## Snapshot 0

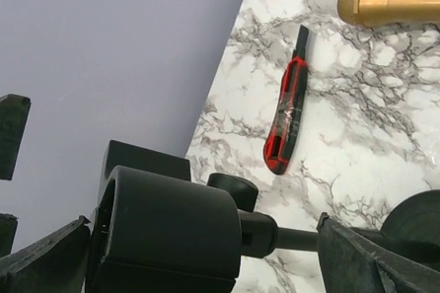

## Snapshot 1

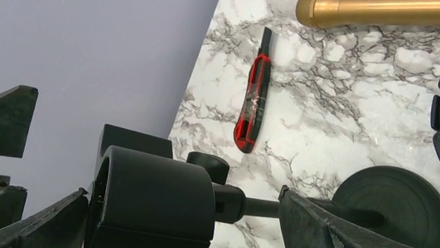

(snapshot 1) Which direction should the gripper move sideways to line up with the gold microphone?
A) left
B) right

B

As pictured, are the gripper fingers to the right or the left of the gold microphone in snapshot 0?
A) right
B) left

B

